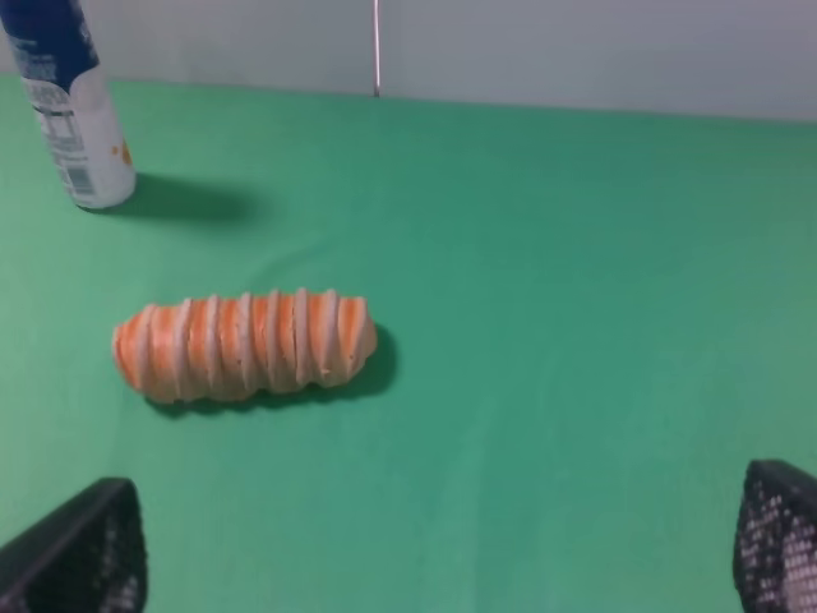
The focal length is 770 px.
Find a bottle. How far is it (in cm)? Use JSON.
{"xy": [49, 37], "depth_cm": 47.8}
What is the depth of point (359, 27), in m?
0.67
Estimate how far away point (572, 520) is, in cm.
39.0
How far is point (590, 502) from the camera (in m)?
0.40
